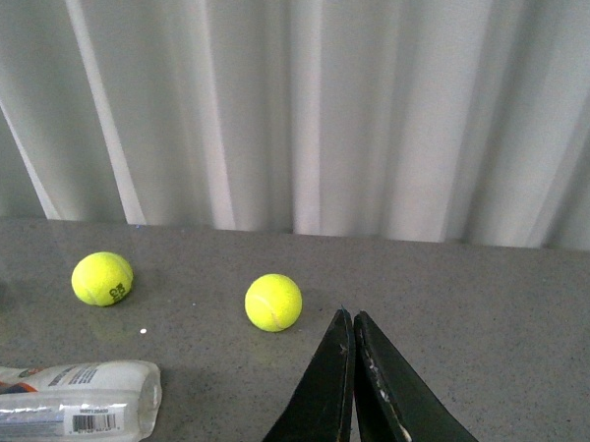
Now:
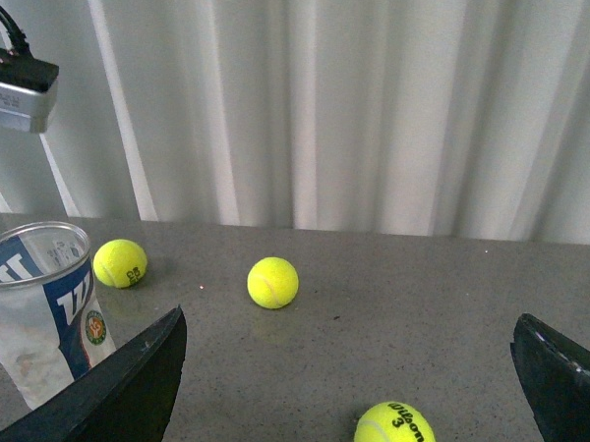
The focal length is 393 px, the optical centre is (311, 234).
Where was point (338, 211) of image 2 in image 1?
[343, 216]
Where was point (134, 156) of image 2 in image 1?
[118, 156]
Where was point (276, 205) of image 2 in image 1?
[275, 209]
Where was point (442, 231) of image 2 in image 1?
[454, 237]
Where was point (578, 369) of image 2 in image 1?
on the gripper
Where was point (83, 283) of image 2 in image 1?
moved
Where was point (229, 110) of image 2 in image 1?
[223, 106]
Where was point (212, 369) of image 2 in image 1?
[206, 407]
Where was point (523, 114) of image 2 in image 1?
[549, 112]
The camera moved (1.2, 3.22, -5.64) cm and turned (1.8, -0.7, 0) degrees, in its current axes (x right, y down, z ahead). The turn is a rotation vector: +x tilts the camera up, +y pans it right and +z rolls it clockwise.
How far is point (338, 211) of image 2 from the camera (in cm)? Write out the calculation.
Same point in image 1: (343, 216)
Lens distortion: small
With the camera's turn undone = (343, 216) rotated by (-1.8, 0.7, 0) degrees = (348, 228)
Shift in y = 228 - 211 = 17 px
Pixels from centre = 228 - 234 = -6 px
Depth = (focal length * move down - pixels from centre * move ahead) / shift = (393 * 3.22 - (-6) * (-5.64)) / 17 = (1265.46 - 33.84) / 17 = 1231.62 / 17 = 72.4 cm
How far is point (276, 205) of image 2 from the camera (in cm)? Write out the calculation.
Same point in image 1: (275, 209)
Lens distortion: small
With the camera's turn undone = (275, 209) rotated by (-1.8, 0.7, 0) degrees = (280, 221)
Shift in y = 221 - 205 = 16 px
Pixels from centre = 221 - 234 = -13 px
Depth = (focal length * move down - pixels from centre * move ahead) / shift = (393 * 3.22 - (-13) * (-5.64)) / 16 = (1265.46 - 73.32) / 16 = 1192.14 / 16 = 74.5 cm
